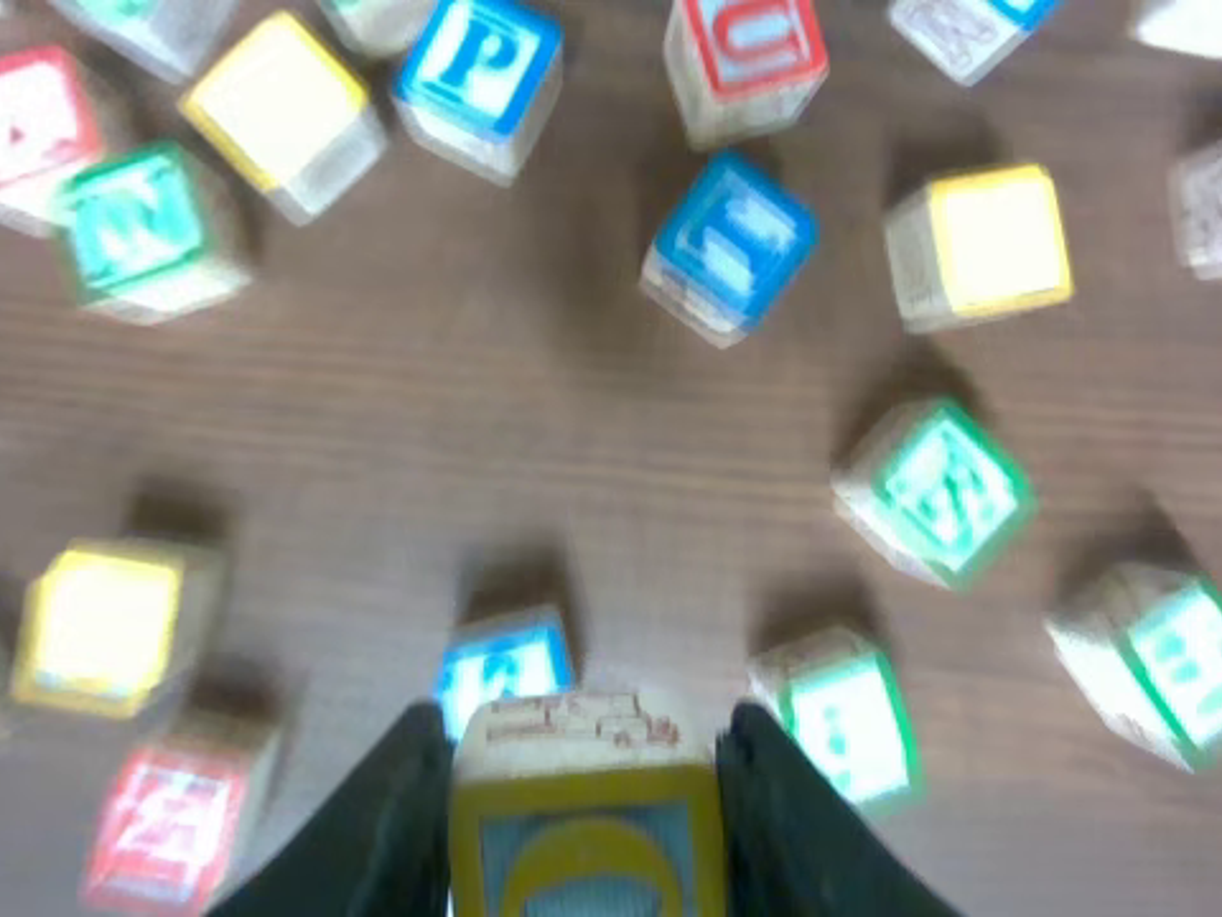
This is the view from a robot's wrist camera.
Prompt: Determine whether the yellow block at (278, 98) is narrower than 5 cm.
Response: Yes.

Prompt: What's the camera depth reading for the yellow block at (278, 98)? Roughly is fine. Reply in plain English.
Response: Looks like 20 cm.

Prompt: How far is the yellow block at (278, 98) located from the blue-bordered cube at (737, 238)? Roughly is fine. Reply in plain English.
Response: roughly 11 cm

